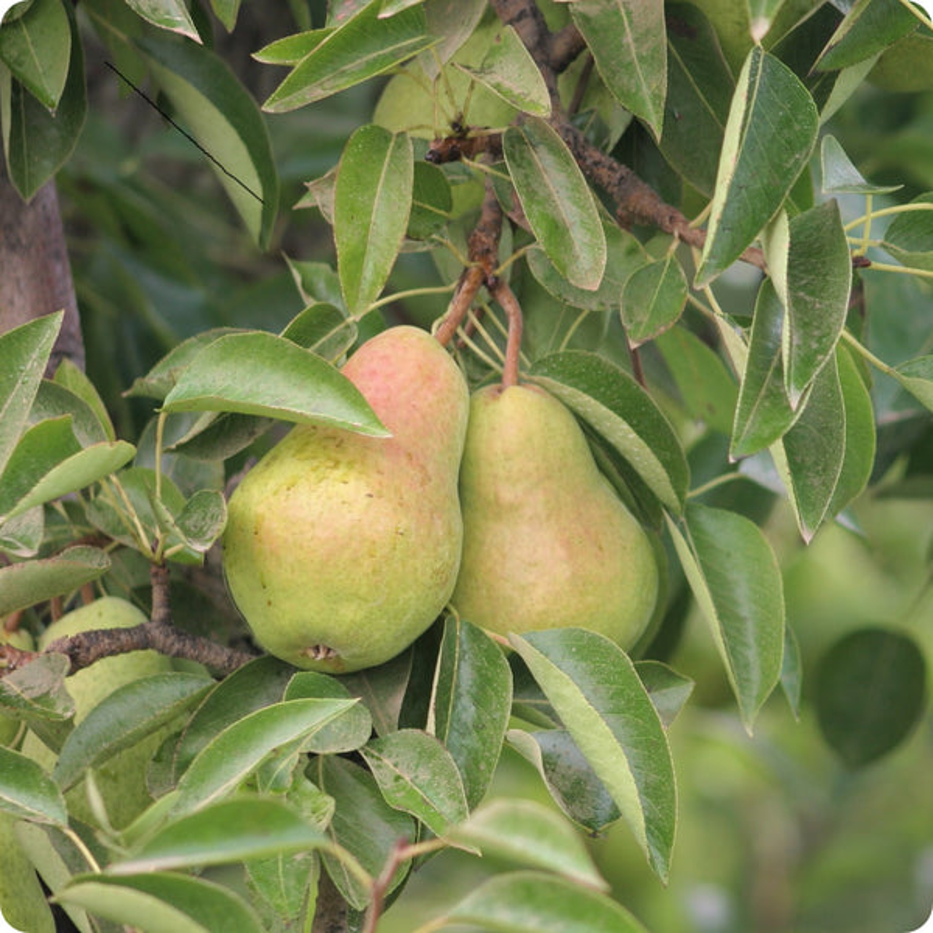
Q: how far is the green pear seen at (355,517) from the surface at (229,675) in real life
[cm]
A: about 7.4 cm
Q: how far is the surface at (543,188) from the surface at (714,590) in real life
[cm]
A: about 13.5 cm
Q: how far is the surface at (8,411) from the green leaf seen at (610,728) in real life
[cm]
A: about 19.0 cm
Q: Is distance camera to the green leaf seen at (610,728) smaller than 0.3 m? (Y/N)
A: N
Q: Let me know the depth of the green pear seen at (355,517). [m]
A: about 0.625 m
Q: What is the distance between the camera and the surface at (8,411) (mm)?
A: about 623 mm
